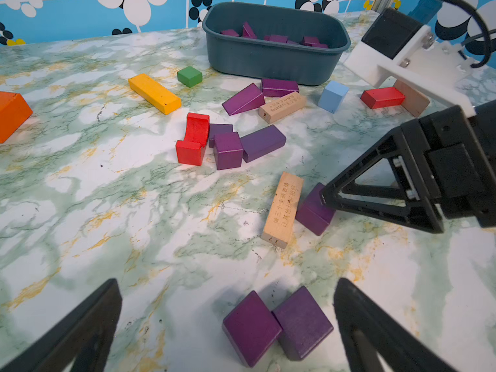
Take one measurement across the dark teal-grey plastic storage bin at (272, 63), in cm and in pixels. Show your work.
True size ≈ 21.0 cm
Edges: (205, 33), (341, 53)
Size in pixels = √((341 - 205)² + (53 - 33)²) = 137 px
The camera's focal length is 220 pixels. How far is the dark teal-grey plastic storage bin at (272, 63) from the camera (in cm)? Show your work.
Distance from the camera = focal length · true size / size in pixels = 220 · 21.0 / 137 = 33.7 cm
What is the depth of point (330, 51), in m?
0.326
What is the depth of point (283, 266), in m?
0.200
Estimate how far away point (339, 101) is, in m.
0.329
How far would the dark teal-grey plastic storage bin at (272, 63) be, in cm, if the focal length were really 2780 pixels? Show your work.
Distance from the camera = focal length · true size / size in pixels = 2780 · 21.0 / 137 = 426.1 cm
